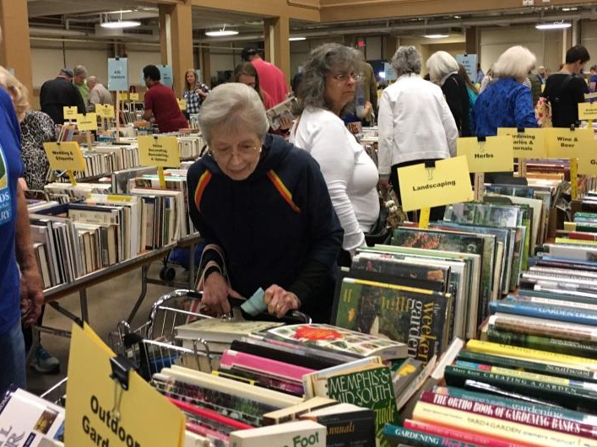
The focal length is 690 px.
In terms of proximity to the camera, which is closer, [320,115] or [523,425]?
[523,425]

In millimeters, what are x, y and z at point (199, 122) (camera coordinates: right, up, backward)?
(-296, 302, -2062)

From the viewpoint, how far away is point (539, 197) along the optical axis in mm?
2971

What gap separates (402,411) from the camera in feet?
4.77

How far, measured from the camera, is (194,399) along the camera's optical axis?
1.22 metres

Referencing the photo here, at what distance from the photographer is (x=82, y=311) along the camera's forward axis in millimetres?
4056

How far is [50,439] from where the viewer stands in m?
1.23

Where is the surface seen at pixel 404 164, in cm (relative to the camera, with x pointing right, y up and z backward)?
(66, 36, -429)

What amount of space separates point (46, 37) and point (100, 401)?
18.9m

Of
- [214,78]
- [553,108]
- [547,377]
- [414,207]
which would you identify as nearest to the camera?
[547,377]

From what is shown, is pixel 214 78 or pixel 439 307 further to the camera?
pixel 214 78

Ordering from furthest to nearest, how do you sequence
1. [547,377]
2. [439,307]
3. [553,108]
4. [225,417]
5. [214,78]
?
[214,78] > [553,108] > [439,307] > [547,377] > [225,417]

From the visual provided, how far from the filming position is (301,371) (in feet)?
4.35

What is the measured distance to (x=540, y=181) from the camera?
11.4 feet

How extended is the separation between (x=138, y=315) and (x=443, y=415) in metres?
4.13

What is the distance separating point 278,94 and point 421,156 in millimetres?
3649

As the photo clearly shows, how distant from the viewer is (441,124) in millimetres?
4266

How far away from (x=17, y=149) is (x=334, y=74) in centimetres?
128

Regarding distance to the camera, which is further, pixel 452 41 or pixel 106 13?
pixel 452 41

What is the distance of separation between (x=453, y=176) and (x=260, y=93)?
4459mm

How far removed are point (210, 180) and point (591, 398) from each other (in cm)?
133

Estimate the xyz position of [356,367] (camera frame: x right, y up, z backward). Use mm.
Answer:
(112, -277, -1324)

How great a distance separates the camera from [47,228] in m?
3.25
